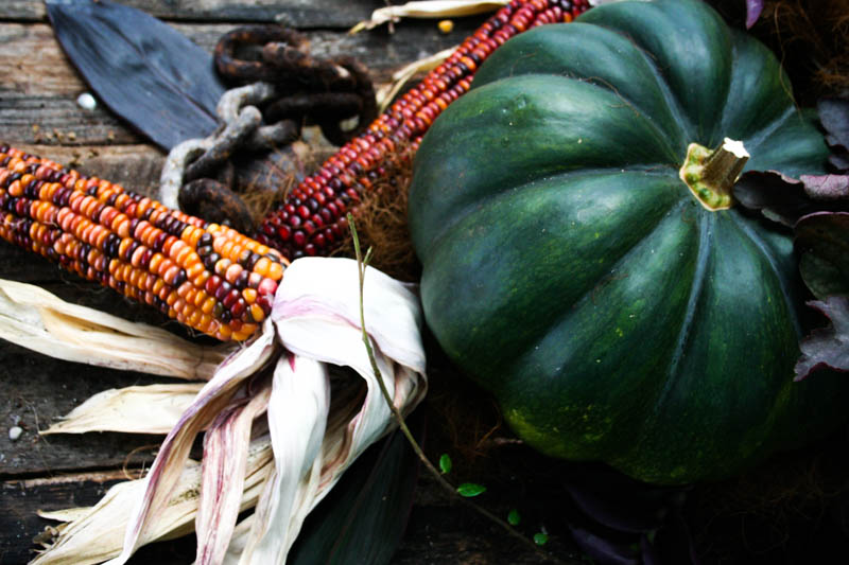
farther from camera (the rusty chain vs the pumpkin stem at (x=713, y=172))	the rusty chain
the pumpkin stem at (x=713, y=172) grip opening	0.03 m
